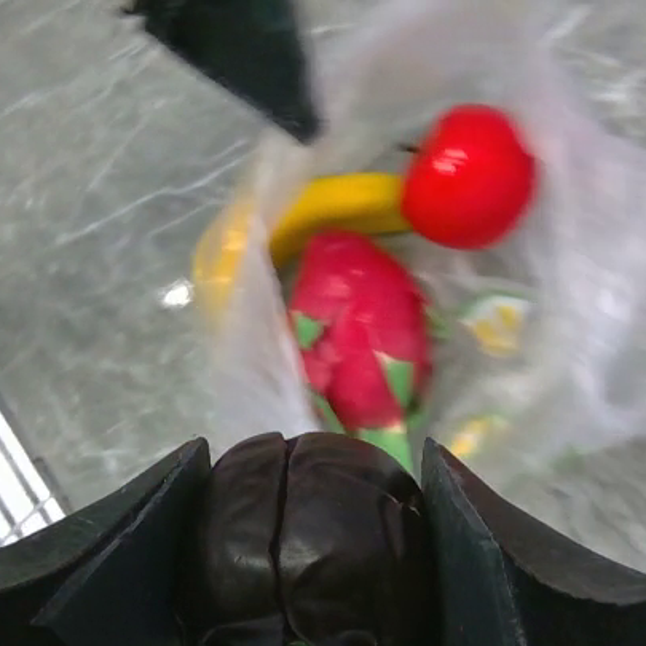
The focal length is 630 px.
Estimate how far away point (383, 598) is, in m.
0.112
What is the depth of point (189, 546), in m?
0.123
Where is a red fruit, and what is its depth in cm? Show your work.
Pixel: (471, 182)
Endpoints: (441, 243), (505, 114)
Apparent span = sqrt((505 - 441)^2 + (243 - 114)^2) = 144 px
Actual span: about 7.5 cm
Depth = focal length * actual span / apparent span = 630 * 7.5 / 144 = 32.8 cm
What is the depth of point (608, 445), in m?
0.409
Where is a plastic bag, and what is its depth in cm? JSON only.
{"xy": [590, 259], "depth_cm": 41.9}
